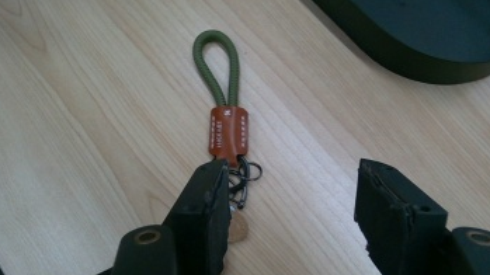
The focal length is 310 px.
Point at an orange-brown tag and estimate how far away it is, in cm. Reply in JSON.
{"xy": [228, 146], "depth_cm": 19.8}
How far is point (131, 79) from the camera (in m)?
0.222
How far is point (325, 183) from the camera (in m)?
0.204
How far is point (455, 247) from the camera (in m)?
0.065
